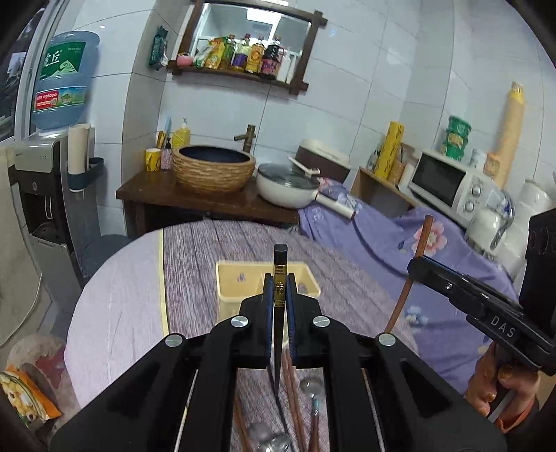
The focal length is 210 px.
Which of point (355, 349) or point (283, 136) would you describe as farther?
point (283, 136)

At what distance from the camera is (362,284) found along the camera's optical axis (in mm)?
574

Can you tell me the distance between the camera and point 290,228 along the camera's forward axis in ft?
3.031

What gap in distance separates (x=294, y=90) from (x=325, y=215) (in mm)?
698

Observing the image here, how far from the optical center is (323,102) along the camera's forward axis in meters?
1.081

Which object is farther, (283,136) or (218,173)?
(283,136)

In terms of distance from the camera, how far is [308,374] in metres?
0.308

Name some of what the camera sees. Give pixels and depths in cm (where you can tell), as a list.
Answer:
- cream perforated utensil holder [236, 278]: 31.7 cm
- black chopstick [280, 264]
- striped tablecloth [195, 278]: 44.8 cm
- microwave [448, 181]: 74.1 cm
- water dispenser [45, 181]
- wooden counter [195, 198]: 79.3 cm

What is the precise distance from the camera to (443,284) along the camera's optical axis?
11.7 cm

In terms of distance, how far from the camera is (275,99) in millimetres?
1038

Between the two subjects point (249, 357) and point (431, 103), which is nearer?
point (249, 357)

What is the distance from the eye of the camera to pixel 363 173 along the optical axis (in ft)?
4.336

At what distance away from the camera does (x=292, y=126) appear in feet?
3.718

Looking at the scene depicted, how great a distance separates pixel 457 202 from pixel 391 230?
349 millimetres

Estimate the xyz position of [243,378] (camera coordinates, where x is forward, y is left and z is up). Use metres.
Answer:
(0.280, 0.057, -0.251)

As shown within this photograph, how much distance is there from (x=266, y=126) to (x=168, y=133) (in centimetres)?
55.4

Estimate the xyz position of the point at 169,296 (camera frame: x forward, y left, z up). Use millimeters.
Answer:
(380, 223, -147)

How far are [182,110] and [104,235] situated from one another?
777mm
